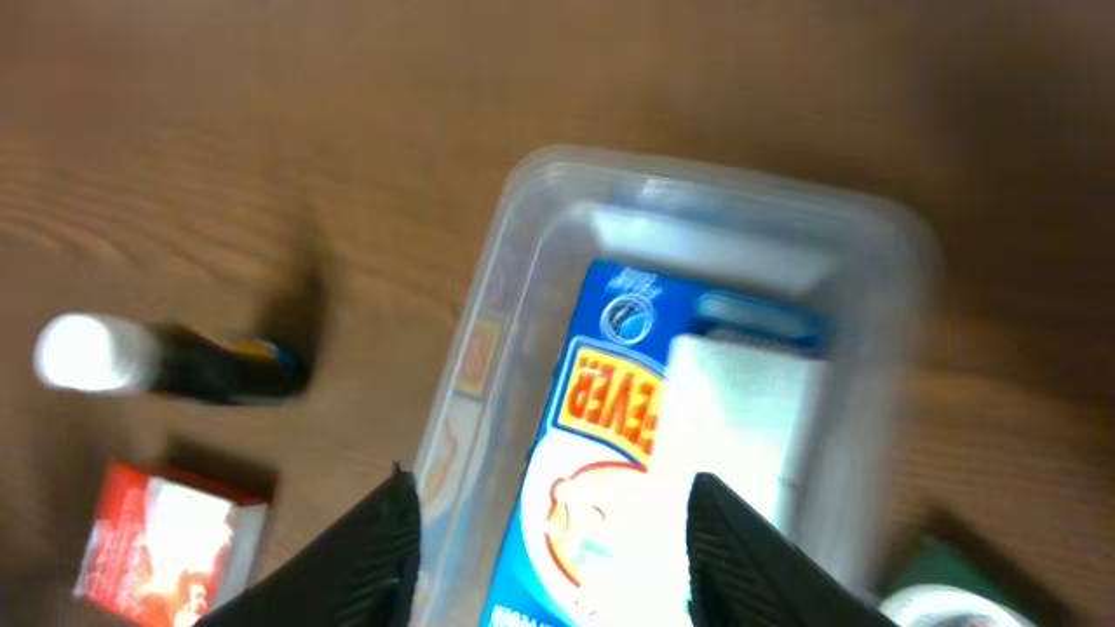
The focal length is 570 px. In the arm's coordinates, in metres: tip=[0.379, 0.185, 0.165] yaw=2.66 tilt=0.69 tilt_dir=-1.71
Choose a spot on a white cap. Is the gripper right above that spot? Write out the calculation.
White cap: at (98, 354)
Going straight down, the gripper lands at: (642, 471)
Offset right in the picture: about -0.201 m
Offset up in the picture: about 0.043 m
Picture right, in the arm's axes = (cos(yaw), sin(yaw)) = (cos(2.66), sin(2.66)) = (-0.886, 0.463)
Picture up, in the arm's axes = (-sin(yaw), cos(yaw)) = (-0.463, -0.886)
Move = offset right * picture right + offset up * picture up = -0.201 * (-0.886, 0.463) + 0.043 * (-0.463, -0.886) = (0.158, -0.131) m
Goal = tip + move = (0.379, 0.185) + (0.158, -0.131) = (0.537, 0.054) m
Length of the move = sqrt(0.158^2 + (-0.131)^2) = 0.205 m
Lined up (within 0.02 m)? 0.205 >= 0.02, so no
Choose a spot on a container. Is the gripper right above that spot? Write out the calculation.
Container: at (819, 246)
Going straight down, the gripper lands at: (642, 471)
Offset right in the picture: about 0.062 m
Offset up in the picture: about 0.072 m
Picture right, in the arm's axes = (cos(yaw), sin(yaw)) = (cos(2.66), sin(2.66)) = (-0.886, 0.463)
Picture up, in the arm's axes = (-sin(yaw), cos(yaw)) = (-0.463, -0.886)
Move = offset right * picture right + offset up * picture up = 0.062 * (-0.886, 0.463) + 0.072 * (-0.463, -0.886) = (-0.088, -0.035) m
Goal = tip + move = (0.379, 0.185) + (-0.088, -0.035) = (0.291, 0.150) m
Length of the move = sqrt((-0.088)^2 + (-0.035)^2) = 0.095 m
Lined up (within 0.02 m)? 0.095 >= 0.02, so no
